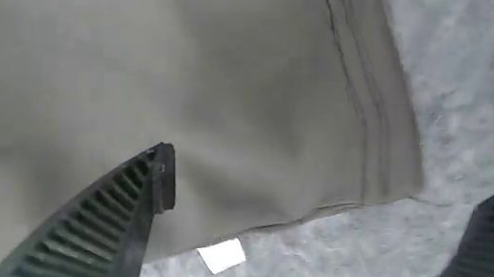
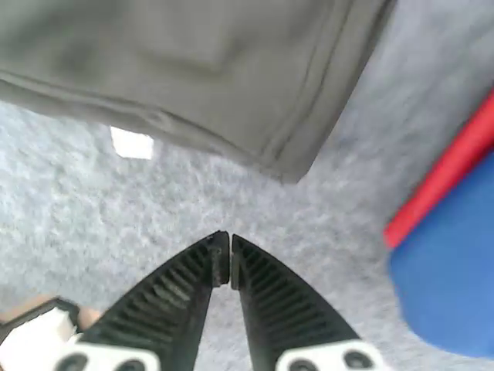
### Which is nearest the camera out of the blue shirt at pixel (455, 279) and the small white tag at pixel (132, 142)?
The blue shirt.

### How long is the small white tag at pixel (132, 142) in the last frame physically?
0.8 inches.

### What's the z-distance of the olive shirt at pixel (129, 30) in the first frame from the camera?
6.5 inches.

